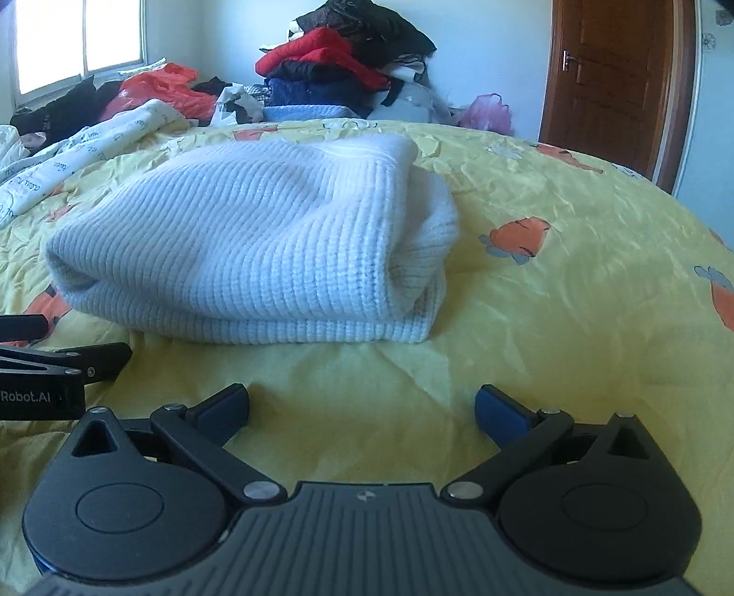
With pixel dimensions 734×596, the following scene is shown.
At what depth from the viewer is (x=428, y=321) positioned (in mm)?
163

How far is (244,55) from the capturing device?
2062 mm

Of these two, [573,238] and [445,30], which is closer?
[573,238]

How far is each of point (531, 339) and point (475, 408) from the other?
57 millimetres

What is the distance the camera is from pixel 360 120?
0.644 meters

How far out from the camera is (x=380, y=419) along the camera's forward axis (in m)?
0.136

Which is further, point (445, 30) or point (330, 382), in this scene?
point (445, 30)

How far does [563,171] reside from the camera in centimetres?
43.5

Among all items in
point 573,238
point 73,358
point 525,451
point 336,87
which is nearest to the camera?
point 525,451

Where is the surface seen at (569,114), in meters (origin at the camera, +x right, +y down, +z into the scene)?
(1.277, -1.169, 1.703)

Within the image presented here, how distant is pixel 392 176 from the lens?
0.169 metres

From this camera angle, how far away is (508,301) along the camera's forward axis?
0.190m

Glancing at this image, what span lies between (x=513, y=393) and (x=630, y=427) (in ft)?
0.248

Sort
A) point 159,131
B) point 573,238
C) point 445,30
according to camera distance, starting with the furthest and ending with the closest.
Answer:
point 445,30
point 159,131
point 573,238

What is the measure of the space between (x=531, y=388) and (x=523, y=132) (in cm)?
228.9

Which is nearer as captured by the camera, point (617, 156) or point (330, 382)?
point (330, 382)

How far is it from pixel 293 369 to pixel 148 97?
1.042 meters

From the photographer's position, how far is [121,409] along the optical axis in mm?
130

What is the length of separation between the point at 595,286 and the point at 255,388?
0.223 metres

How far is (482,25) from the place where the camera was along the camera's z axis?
5.164 feet

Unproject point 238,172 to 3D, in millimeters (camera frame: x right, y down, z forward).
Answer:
(-74, -73, 183)

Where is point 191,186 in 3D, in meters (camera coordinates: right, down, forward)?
(-0.099, -0.064, 0.172)

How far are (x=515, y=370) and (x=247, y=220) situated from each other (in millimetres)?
148
